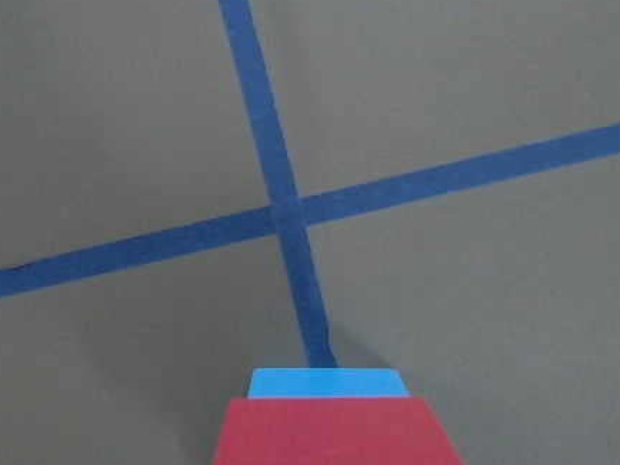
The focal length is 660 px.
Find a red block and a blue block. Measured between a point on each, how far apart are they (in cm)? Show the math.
Red block: pixel (337, 458), depth ≈ 14.3 cm
Blue block: pixel (326, 382), depth ≈ 21.1 cm
Gap across the image ≈ 0.4 cm
Depth gap = 21.1 - 14.3 = 6.8 cm
Total distance = √(gap across the image² + depth gap²) = √(0.4² + 6.8²) = 6.8 cm
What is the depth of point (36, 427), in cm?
23.0
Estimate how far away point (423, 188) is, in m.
0.227
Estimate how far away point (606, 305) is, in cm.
22.7
